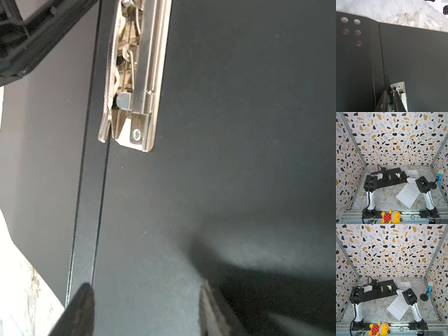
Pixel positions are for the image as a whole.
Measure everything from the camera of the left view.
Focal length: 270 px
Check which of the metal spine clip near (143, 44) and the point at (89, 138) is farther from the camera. the point at (89, 138)
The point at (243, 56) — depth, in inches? 3.4 inches
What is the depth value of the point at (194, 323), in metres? 0.105 metres
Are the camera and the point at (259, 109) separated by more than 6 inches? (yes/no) no
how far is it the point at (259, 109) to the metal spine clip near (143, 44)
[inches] 2.5 inches
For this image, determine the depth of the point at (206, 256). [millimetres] 100 millimetres
